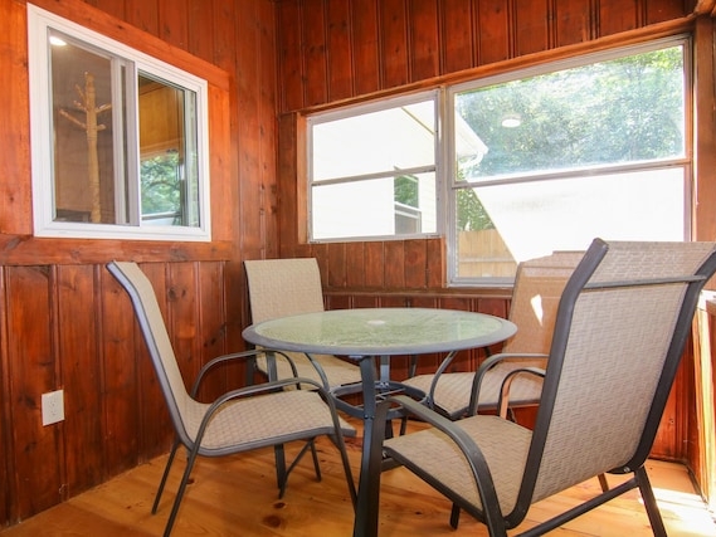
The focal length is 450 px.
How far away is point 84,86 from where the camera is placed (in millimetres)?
2073

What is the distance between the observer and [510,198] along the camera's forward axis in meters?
2.60

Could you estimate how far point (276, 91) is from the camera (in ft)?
10.5

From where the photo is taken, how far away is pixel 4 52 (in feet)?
5.51

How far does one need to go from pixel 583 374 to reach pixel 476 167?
1969 mm

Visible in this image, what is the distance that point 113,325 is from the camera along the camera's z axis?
2085mm

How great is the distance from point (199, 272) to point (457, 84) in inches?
73.7

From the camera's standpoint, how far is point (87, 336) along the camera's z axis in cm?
197

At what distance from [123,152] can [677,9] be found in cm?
271

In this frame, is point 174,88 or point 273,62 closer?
point 174,88

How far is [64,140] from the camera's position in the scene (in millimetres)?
1963

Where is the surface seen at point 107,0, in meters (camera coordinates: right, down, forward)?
(-1.17, -1.25, 2.07)

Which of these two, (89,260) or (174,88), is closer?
(89,260)

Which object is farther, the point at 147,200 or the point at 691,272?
the point at 147,200

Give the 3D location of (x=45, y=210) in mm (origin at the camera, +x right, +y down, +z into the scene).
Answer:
(-1291, -240, 1825)

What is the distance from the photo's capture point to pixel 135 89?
223cm

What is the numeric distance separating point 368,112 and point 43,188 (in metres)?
1.98

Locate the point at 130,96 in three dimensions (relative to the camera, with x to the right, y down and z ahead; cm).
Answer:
(-114, -86, 222)

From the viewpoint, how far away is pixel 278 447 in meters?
1.96

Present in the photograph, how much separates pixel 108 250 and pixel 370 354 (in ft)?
4.75

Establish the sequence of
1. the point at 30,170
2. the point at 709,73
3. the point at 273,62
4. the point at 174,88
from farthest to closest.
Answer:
the point at 273,62
the point at 174,88
the point at 709,73
the point at 30,170

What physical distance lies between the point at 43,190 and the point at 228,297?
1.15 m

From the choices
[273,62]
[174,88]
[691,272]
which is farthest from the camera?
[273,62]
